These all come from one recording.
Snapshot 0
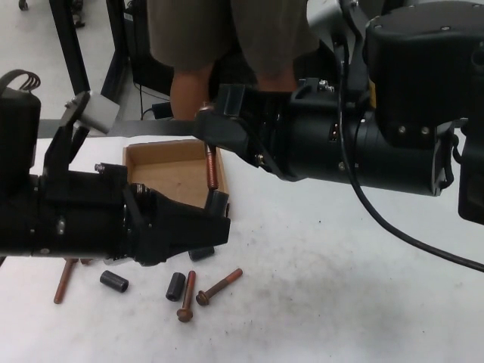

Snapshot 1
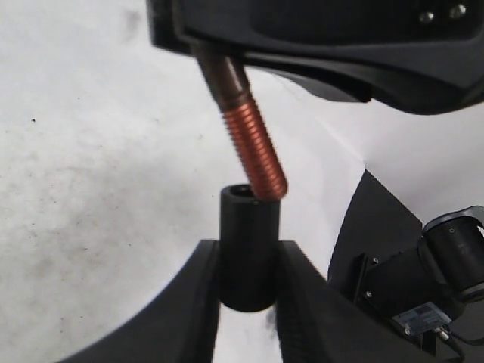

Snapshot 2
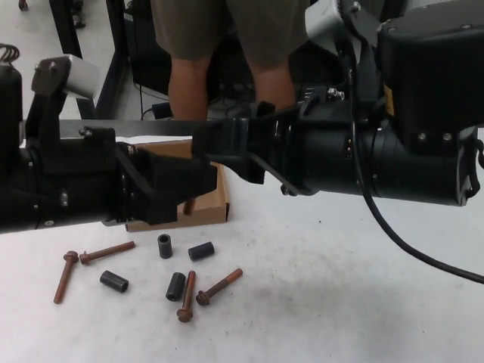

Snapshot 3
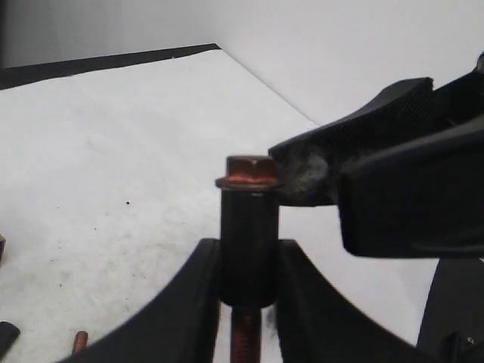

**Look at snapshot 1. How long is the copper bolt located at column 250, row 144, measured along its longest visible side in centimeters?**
4.2 cm or so.

